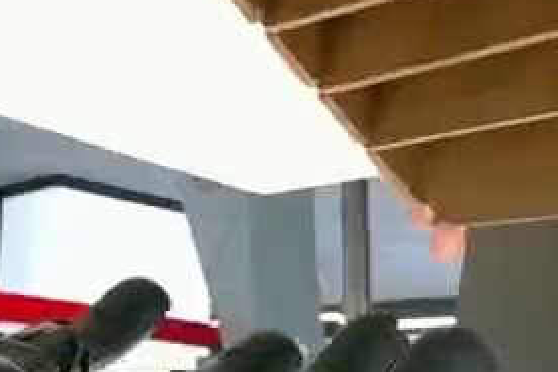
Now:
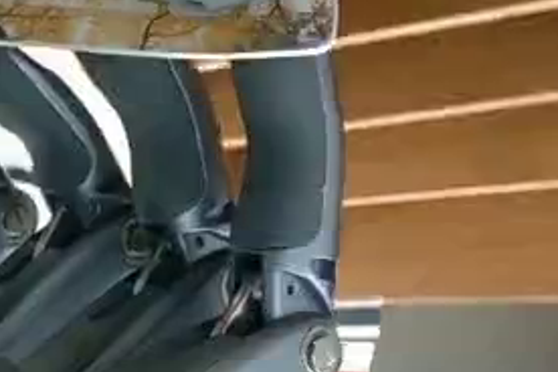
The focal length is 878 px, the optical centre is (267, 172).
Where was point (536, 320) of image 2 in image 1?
out of view
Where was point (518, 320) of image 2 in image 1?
out of view
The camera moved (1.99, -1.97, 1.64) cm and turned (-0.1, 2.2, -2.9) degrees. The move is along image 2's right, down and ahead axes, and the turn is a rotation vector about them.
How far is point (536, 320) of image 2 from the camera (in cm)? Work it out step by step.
Match in image 1: out of view, so can't triangulate
Depth ≈ 28.7 cm
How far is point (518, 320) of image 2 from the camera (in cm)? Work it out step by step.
Match in image 1: out of view, so can't triangulate
Depth ≈ 29.1 cm
